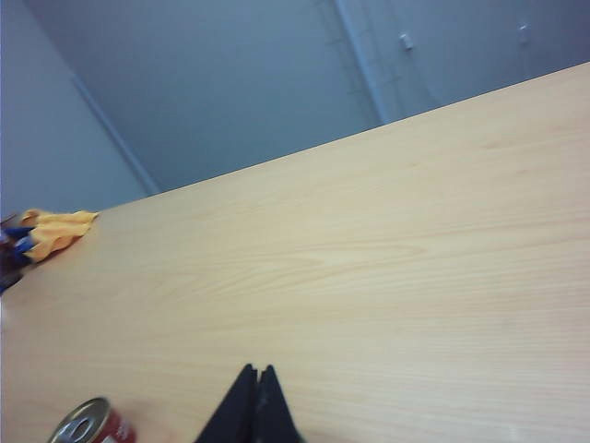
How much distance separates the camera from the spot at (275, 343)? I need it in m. 0.369 m
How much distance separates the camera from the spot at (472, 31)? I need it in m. 1.819 m
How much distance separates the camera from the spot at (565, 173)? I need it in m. 0.395 m
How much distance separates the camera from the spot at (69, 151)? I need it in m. 2.548 m
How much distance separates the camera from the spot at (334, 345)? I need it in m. 0.336 m
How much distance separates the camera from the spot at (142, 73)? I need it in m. 2.503 m
